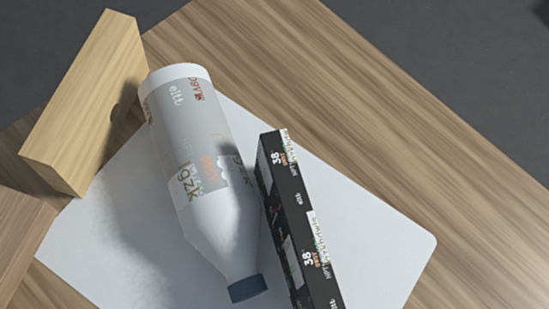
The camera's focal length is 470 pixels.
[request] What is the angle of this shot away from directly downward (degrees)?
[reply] 23
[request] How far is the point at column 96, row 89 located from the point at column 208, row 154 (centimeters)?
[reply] 10
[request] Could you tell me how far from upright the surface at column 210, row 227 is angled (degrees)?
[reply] 54
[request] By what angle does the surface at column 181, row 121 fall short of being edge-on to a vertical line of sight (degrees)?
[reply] 78
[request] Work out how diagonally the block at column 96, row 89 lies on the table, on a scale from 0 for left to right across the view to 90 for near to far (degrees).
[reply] 72
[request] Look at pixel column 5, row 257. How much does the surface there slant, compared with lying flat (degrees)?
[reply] 0
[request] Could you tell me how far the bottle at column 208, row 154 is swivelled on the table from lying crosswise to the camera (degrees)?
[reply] 68
